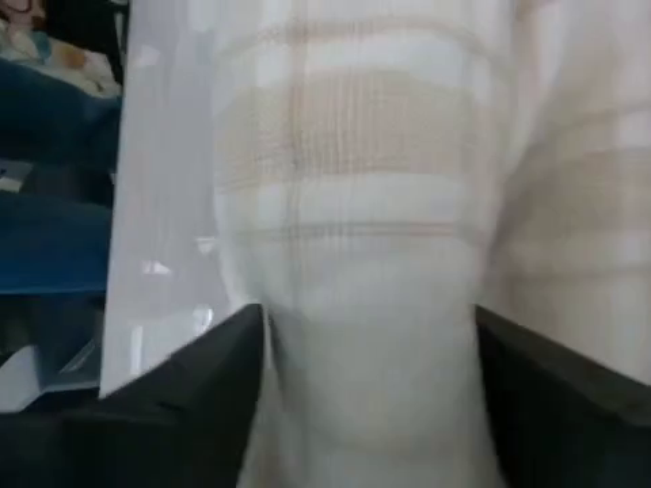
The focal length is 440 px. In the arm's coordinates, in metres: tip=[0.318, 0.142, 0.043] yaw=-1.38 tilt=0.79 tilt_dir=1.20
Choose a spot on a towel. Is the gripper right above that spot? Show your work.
Towel: pixel (350, 204)
Where the gripper would land: (364, 322)
Offset right in the image: about 0.007 m (measured in the arm's xy plane; from this camera angle, the point appears left of the landing spot)
Offset up in the image: about 0.027 m
Image right, in the arm's axes = (cos(yaw), sin(yaw)) = (cos(-1.38), sin(-1.38)) = (0.190, -0.982)
Image up, in the arm's axes = (-sin(yaw), cos(yaw)) = (0.982, 0.190)
Move = offset right * image right + offset up * image up = 0.007 * (0.190, -0.982) + 0.027 * (0.982, 0.190) = (0.028, -0.002) m
Target = tip + move = (0.318, 0.142) + (0.028, -0.002) = (0.346, 0.140) m
Distance to move = sqrt(0.028^2 + (-0.002)^2) = 0.028 m
Lined up (within 0.02 m)? 0.028 >= 0.02, so no
